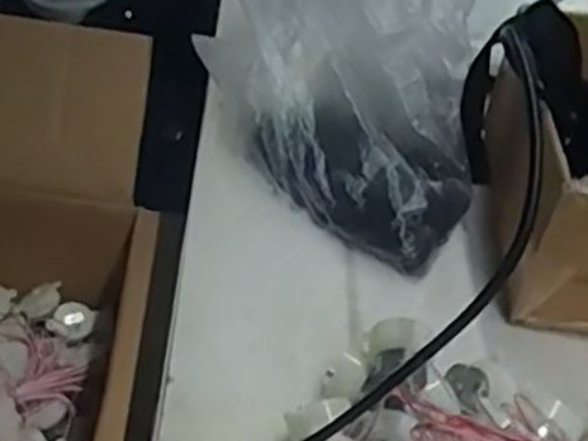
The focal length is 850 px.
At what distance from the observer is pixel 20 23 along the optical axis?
0.626 meters

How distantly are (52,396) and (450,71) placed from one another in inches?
14.20

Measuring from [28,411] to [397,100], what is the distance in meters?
0.340

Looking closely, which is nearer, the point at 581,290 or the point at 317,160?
the point at 581,290

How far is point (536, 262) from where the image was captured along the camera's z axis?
465mm

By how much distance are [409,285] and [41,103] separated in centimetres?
37.2

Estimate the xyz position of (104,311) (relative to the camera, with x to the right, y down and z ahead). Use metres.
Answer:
(-0.156, 0.075, 0.687)

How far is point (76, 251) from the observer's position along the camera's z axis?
67.0 cm

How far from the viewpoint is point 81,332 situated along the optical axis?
67.3 cm

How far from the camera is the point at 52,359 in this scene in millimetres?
635

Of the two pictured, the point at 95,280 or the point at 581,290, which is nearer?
the point at 581,290

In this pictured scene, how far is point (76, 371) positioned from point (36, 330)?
6.1cm

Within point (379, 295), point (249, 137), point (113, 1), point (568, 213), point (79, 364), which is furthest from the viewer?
point (113, 1)

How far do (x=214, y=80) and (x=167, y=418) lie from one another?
29.4 centimetres

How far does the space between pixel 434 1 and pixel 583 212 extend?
0.194m

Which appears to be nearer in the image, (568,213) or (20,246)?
(568,213)

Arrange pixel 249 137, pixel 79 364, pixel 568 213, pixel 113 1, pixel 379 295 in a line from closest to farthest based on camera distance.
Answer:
pixel 568 213, pixel 379 295, pixel 249 137, pixel 79 364, pixel 113 1

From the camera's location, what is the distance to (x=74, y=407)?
2.022 feet

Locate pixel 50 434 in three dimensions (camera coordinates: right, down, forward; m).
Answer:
(-0.178, 0.156, 0.606)

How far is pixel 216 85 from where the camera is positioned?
630mm

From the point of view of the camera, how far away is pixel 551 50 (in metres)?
0.515

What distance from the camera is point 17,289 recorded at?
685mm

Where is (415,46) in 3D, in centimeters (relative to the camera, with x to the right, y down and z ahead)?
(7.7, -11.1, 54.5)
